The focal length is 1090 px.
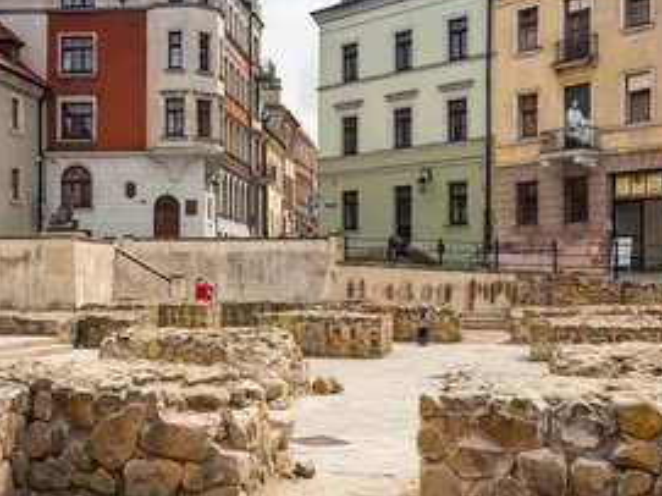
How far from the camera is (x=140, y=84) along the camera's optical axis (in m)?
46.5

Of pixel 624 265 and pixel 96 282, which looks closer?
pixel 96 282

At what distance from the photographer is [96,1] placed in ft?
153

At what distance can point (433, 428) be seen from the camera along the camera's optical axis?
6.65 meters

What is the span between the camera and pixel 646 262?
123ft

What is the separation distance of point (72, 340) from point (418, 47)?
90.1 ft

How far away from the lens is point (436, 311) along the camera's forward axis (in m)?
26.0

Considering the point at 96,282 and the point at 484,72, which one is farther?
the point at 484,72

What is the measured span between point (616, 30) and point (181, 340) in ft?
92.1

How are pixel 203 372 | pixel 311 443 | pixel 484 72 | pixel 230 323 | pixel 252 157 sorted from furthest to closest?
pixel 252 157
pixel 484 72
pixel 230 323
pixel 311 443
pixel 203 372

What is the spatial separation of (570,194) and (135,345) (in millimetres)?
27483

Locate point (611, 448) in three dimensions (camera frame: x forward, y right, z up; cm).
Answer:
(651, 158, -114)

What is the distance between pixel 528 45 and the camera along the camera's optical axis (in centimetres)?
4125

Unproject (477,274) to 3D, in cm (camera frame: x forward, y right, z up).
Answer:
(3290, 422, -79)

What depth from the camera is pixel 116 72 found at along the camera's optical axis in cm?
4653

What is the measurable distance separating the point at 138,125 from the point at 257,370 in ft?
118

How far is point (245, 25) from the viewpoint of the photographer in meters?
57.6

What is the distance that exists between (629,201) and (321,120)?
15.7m

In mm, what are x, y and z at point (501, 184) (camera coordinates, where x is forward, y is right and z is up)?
(41618, 6206, 2333)

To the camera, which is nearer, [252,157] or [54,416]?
[54,416]

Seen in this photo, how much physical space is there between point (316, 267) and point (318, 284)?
0.51 metres

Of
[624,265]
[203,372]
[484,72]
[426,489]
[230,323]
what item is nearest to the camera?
[426,489]

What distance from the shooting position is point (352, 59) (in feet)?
160
